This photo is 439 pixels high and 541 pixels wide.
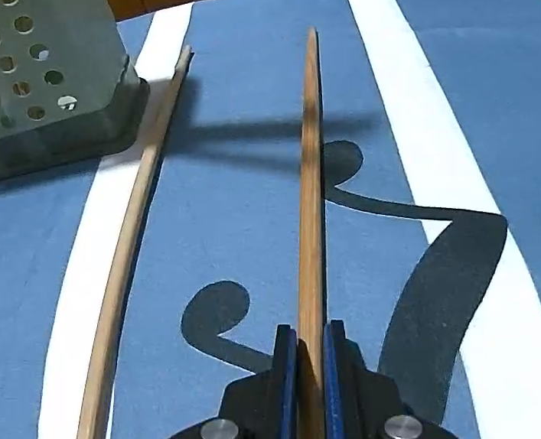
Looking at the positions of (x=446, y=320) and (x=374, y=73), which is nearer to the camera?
(x=446, y=320)

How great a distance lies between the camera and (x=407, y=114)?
0.619 feet

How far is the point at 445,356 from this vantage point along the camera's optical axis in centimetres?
12.1

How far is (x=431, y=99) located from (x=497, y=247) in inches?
3.19

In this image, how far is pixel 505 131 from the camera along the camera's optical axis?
0.171 meters

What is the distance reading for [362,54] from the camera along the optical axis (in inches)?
8.85

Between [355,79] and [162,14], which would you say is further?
[162,14]

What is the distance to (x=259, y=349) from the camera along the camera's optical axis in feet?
0.441

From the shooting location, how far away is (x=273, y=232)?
0.531 feet

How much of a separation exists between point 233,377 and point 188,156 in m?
0.102

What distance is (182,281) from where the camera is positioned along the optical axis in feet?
0.513

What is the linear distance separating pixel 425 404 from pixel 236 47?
8.26 inches

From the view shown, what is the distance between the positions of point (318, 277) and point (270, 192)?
0.044 metres

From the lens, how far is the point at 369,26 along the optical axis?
0.242 m

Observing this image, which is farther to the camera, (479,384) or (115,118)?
(115,118)

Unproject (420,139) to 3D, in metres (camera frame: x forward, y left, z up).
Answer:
(0.177, -0.059, 0.032)

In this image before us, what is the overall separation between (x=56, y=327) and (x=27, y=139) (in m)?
0.102

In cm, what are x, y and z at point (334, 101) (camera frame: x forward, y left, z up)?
(20.4, -2.8, 5.2)

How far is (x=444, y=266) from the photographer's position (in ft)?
0.456

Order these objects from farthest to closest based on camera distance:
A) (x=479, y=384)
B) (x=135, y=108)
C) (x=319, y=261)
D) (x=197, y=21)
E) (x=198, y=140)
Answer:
(x=197, y=21)
(x=135, y=108)
(x=198, y=140)
(x=319, y=261)
(x=479, y=384)

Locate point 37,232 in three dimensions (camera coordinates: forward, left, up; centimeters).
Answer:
(18.9, 10.2, -0.5)

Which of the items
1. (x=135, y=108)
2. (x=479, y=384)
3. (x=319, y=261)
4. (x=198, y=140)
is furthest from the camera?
(x=135, y=108)

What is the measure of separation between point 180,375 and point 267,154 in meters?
0.094
